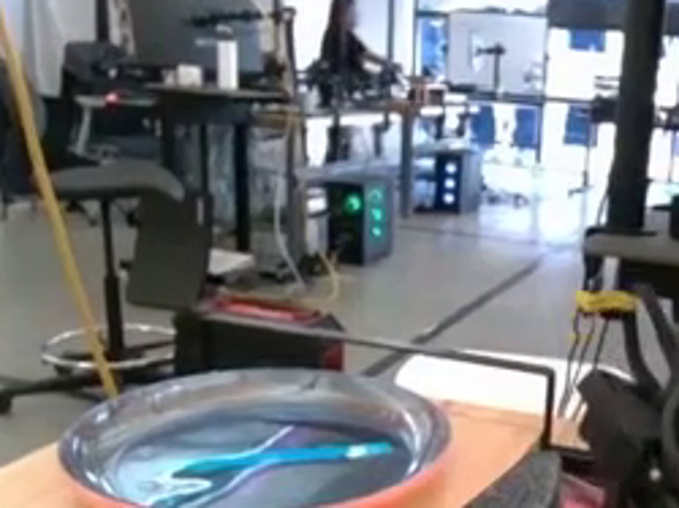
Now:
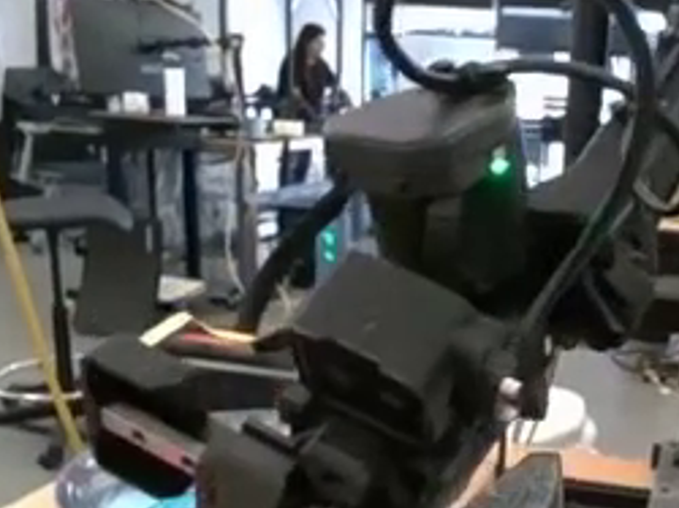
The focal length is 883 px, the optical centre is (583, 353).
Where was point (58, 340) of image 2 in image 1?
[109, 310]
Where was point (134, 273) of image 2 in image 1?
[186, 245]
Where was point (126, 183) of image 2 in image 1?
[179, 157]
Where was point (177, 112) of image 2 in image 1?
[229, 86]
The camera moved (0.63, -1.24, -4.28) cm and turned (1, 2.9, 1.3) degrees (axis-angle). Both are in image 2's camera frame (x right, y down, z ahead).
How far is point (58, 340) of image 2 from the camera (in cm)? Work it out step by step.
Same point in image 1: (109, 310)
Lens distortion: small
Corrected for the turn = (109, 310) rotated by (-1, -2.9, -1.3) degrees = (49, 336)
Shift in x = 49 - 58 = -9 px, too small to triangulate
Depth by eye ~ 290.2 cm
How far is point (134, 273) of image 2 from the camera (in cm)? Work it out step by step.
Same point in image 1: (186, 245)
Lens distortion: small
Corrected for the turn = (186, 245) rotated by (-1, -2.9, -1.3) degrees = (130, 268)
Shift in y = 268 - 273 = -5 px, too small to triangulate
Depth by eye ~ 323.7 cm
